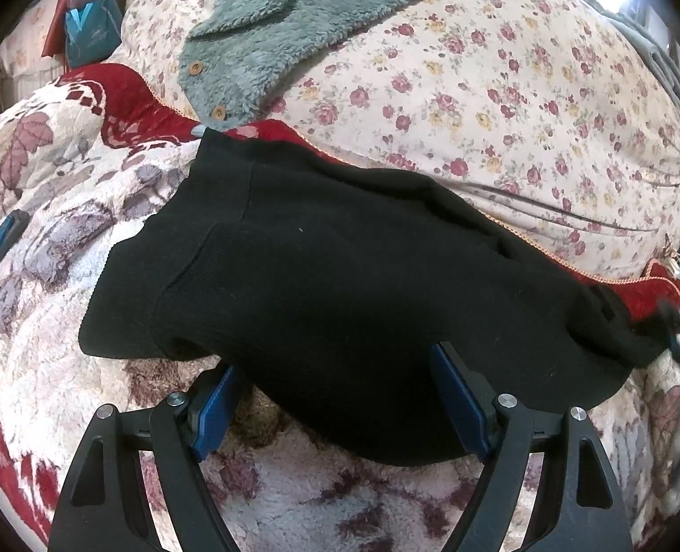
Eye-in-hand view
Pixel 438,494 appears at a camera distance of 8.7 cm.
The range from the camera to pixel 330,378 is 10.2 cm.
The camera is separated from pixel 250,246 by 12.4 cm.
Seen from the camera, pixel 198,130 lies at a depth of 32.4 cm.
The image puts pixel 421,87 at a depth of 29.1 cm.
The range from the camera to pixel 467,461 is 9.8 cm.
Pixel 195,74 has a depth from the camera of 31.0 cm.
